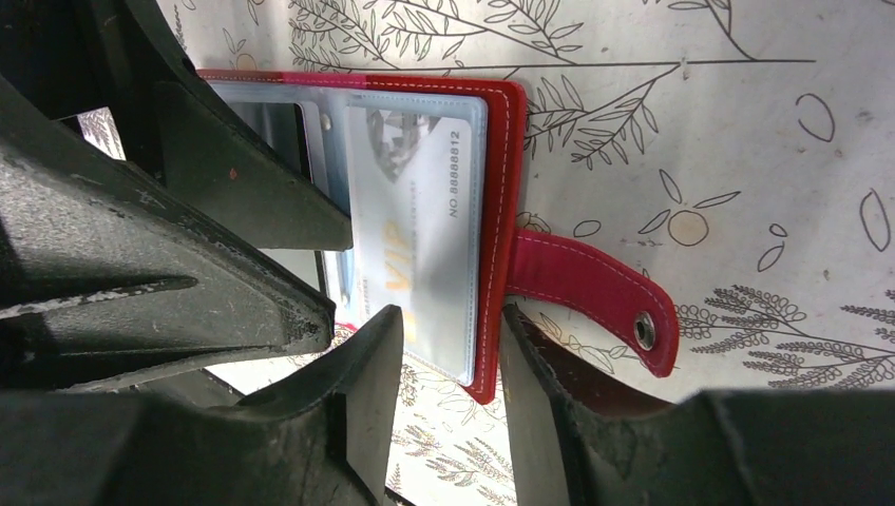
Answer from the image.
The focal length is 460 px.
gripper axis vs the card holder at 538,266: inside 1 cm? nope
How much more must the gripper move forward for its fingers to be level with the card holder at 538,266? Roughly 0.5 cm.
